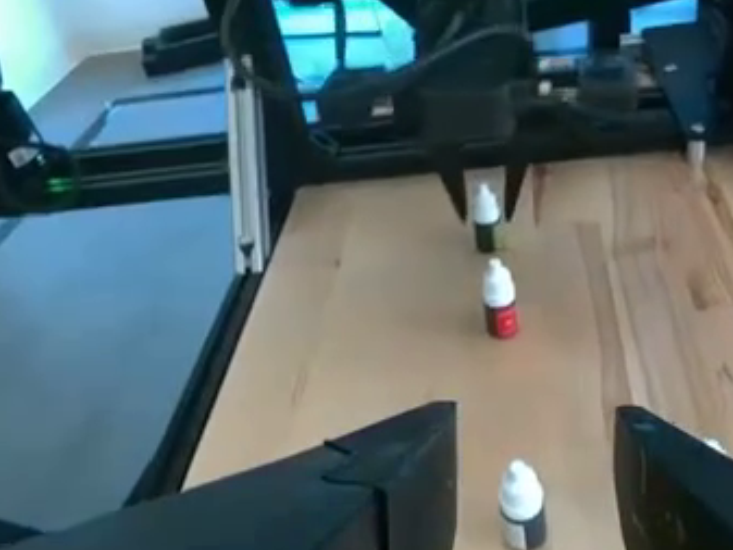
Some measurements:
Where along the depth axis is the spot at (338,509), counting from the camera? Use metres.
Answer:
0.061 metres
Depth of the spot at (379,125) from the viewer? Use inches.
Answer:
23.3 inches
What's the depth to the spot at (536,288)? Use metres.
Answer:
0.421 metres
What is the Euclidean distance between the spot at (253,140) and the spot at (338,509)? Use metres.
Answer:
0.474 metres
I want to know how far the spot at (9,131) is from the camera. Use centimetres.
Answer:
59.7 centimetres
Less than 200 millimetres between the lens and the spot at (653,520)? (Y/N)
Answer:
Y
